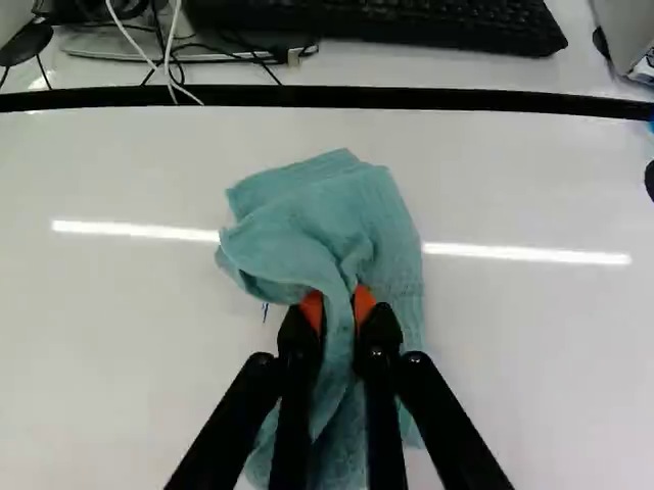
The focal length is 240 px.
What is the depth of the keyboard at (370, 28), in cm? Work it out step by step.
Actual size ≈ 40.1 cm
Opposite edges: (225, 28), (560, 28)
Apparent size = 560 − 225 = 335 px
Depth = focal length × actual size / apparent size = 240 × 40.1 / 335 = 28.7 cm
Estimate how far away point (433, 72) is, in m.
0.29
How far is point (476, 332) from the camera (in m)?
0.20
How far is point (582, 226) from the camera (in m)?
0.23
